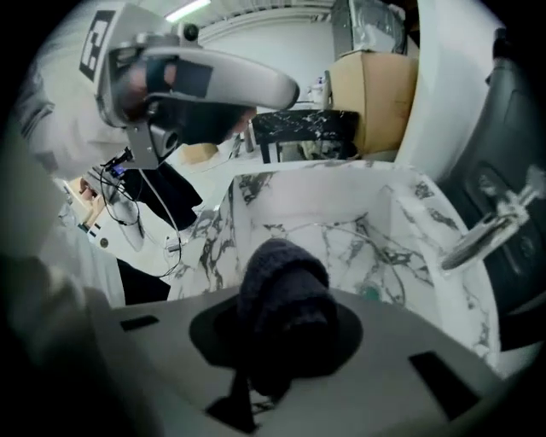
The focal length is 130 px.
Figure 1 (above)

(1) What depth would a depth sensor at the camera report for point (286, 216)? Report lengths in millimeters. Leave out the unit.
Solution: 331
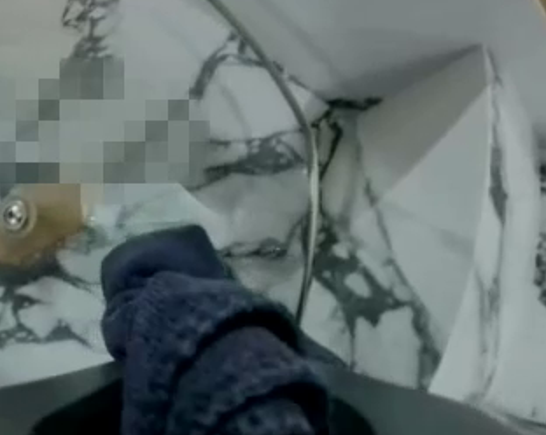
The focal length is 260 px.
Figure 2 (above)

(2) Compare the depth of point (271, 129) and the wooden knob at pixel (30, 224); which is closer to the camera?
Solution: wooden knob at pixel (30, 224)
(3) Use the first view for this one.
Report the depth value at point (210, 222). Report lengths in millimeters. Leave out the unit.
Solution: 166
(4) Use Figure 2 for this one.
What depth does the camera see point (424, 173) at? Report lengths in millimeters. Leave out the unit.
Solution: 128
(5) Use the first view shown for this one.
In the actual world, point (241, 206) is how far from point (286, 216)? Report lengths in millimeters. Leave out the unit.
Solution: 120
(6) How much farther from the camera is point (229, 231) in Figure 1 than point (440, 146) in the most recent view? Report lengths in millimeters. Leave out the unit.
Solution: 84
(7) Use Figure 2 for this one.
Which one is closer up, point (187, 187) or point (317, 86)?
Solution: point (187, 187)
